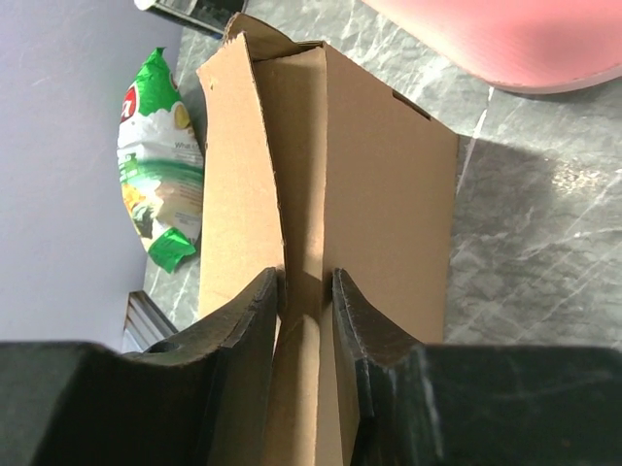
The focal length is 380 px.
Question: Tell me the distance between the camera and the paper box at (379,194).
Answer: about 17.5 cm

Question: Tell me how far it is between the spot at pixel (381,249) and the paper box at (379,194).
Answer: about 2.7 cm

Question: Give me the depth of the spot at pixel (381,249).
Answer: about 18.2 cm

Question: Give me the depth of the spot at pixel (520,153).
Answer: about 26.0 cm

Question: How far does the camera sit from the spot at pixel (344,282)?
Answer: about 12.5 cm

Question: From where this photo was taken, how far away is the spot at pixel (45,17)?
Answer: about 50.2 cm

